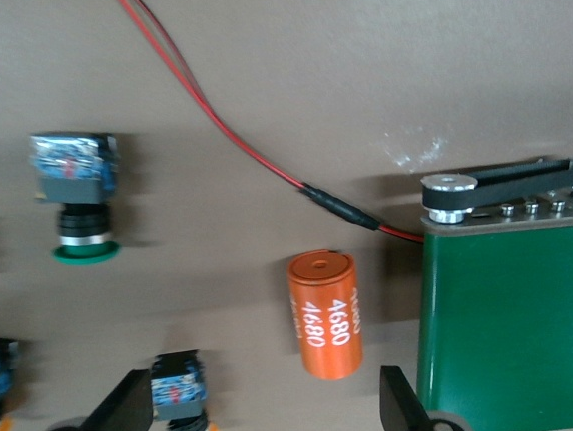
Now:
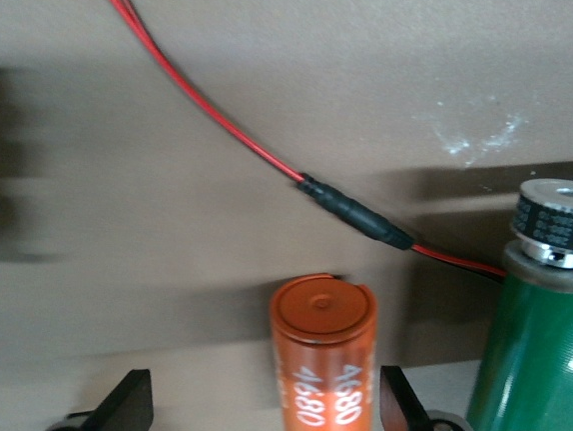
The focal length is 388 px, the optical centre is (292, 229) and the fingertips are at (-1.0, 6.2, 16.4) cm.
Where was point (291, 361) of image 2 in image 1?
[301, 300]
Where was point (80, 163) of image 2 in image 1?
[173, 184]
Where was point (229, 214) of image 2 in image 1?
[259, 212]
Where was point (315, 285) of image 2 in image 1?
[317, 256]
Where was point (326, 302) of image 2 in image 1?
[323, 264]
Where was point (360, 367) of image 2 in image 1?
[346, 303]
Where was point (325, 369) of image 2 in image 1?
[322, 302]
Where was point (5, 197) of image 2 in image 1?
[129, 206]
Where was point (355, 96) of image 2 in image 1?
[332, 134]
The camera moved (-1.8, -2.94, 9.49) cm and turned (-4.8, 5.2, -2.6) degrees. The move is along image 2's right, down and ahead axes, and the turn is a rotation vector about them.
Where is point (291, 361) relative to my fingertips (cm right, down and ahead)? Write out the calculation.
Match in image 1: (301, 300)
Lens distortion: small
Corrected for the turn = (301, 300) rotated by (4.8, -5.2, 2.6) degrees = (263, 266)
Shift in y = 266 - 361 = -95 px
Pixels from centre = 266 - 229 = 37 px
Depth = (focal length * move down - pixels from centre * move ahead) / shift = (388 * (-2.94) - 37 * 9.49) / (-95) = (-1140.72 - 351.13) / (-95) = -1491.85 / (-95) = 15.7 cm
Right of the camera = (x - centre x) * depth / focal length = (291 - 292) * 15.7 / 388 = 0.0 cm
Down from the camera = (y - centre y) * depth / focal length = (361 - 229) * 15.7 / 388 = 5.3 cm
Offset = (right, down, depth) - fingertips = (0.0, 5.3, 15.7) - (-1.0, 6.2, 16.4) = (1.0, -0.9, -0.7) cm
Is that point where the fingertips would close? yes
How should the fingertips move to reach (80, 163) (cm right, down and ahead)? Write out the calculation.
Match in image 1: (173, 184)
Lens distortion: small
Corrected for the turn = (173, 184) rotated by (4.8, -5.2, 2.6) degrees = (134, 142)
Shift in x = 134 - 80 = 54 px
Pixels from centre = 134 - 292 = -158 px
Depth = (focal length * move right - pixels from centre * move ahead) / shift = (388 * (-1.8) - (-158) * 9.49) / 54 = (-698.4 - (-1499.42)) / 54 = 801.02 / 54 = 14.8 cm
Right of the camera = (x - centre x) * depth / focal length = (80 - 292) * 14.8 / 388 = -8.1 cm
Down from the camera = (y - centre y) * depth / focal length = (163 - 229) * 14.8 / 388 = -2.5 cm
Offset = (right, down, depth) - fingertips = (-8.1, -2.5, 14.8) - (-1.0, 6.2, 16.4) = (-7.1, -8.7, -1.6) cm
Is that point where the fingertips would close? no
